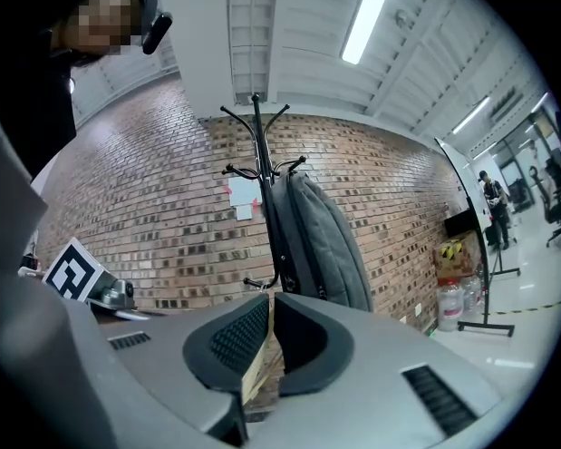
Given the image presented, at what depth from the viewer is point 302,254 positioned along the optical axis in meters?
0.21

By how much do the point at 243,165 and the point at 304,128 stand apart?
0.72 metres

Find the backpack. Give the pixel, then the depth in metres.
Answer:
(326, 239), 0.205 metres

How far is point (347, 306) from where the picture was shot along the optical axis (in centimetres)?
17.8

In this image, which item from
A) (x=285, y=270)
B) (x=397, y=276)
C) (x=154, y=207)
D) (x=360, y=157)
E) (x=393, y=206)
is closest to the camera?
(x=285, y=270)

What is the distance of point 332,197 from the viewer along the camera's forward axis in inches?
35.93

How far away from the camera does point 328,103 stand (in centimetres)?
136.4

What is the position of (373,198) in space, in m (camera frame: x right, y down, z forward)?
(0.754, -0.212, 0.978)

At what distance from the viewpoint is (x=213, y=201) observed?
0.78 m

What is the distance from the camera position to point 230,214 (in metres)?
0.77

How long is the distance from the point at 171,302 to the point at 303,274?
0.82 metres

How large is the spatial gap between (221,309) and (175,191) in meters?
0.99

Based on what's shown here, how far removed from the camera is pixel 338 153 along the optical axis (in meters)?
1.06

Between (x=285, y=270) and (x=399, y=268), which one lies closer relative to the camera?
(x=285, y=270)

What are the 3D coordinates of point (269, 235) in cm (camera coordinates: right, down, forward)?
(-3.1, 3.1, 38.5)

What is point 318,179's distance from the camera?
940mm

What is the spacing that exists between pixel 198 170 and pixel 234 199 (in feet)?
1.21

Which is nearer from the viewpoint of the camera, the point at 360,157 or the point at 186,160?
the point at 186,160
